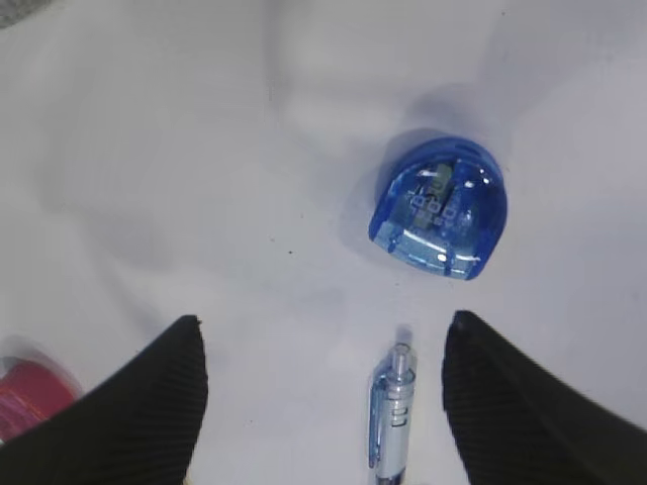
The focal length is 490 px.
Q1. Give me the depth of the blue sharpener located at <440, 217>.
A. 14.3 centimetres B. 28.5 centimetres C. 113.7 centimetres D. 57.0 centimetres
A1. A

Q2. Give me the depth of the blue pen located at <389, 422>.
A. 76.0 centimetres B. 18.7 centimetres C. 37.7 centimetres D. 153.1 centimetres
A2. B

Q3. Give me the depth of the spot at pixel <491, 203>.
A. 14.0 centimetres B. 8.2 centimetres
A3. A

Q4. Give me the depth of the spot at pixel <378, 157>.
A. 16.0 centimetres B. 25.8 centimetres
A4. A

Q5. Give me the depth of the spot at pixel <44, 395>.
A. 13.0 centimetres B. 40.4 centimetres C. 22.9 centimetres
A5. C

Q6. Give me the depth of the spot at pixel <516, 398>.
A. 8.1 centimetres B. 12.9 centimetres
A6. A

